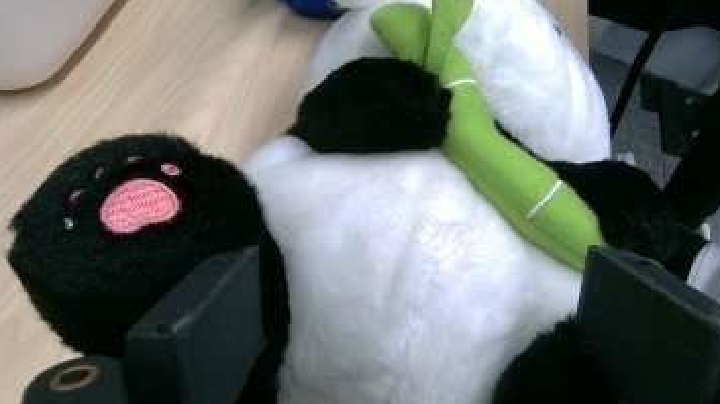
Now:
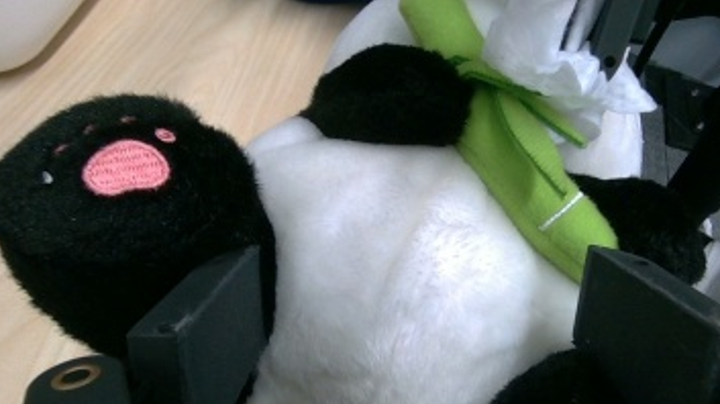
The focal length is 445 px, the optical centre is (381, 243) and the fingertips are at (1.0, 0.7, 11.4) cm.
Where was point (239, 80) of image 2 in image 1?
[249, 92]
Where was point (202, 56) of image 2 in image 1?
[213, 70]
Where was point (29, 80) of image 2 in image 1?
[49, 95]
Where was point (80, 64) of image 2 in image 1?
[97, 79]
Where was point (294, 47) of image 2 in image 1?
[300, 59]
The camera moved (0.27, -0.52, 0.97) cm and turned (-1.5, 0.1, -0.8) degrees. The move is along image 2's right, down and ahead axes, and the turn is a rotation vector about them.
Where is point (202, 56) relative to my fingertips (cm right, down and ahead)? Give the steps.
Same point in image 1: (213, 70)
Lens distortion: small
Corrected for the turn = (213, 70) rotated by (1.5, -0.1, 0.8) degrees = (213, 54)
Disparity in x = 213 − 202 = 11 px
Pixels from centre = 213 − 381 = -168 px
Depth = (focal length × move right − pixels from centre × move ahead) / disparity = (445 × 0.27 − (-168) × 0.97) / 11 = (120.15 − (-162.96)) / 11 = 283.11 / 11 = 25.7 cm
Right of the camera = (x − centre x) × depth / focal length = (202 − 381) × 25.7 / 445 = -10.3 cm
Down from the camera = (y − centre y) × depth / focal length = (56 − 243) × 25.7 / 445 = -10.8 cm
Offset = (right, down, depth) − fingertips = (-10.3, -10.8, 25.7) − (1.0, 0.7, 11.4) = (-11.3, -11.5, 14.3) cm
Between the fingers? no
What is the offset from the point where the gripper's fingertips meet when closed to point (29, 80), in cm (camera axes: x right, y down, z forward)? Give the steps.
Same point in image 1: (49, 95)
Lens distortion: small
Corrected for the turn = (49, 95) rotated by (1.5, -0.1, 0.8) degrees = (47, 77)
Disparity in x = 47 − 29 = 18 px
Pixels from centre = 47 − 381 = -334 px
Depth = (focal length × move right − pixels from centre × move ahead) / disparity = (445 × 0.27 − (-334) × 0.97) / 18 = (120.15 − (-323.98)) / 18 = 444.13 / 18 = 24.7 cm
Right of the camera ≈ -19.8 cm
Down from the camera ≈ -9.1 cm
Offset = (right, down, depth) − fingertips = (-19.8, -9.1, 24.7) − (1.0, 0.7, 11.4) = (-20.8, -9.8, 13.3) cm
Between the fingers? no
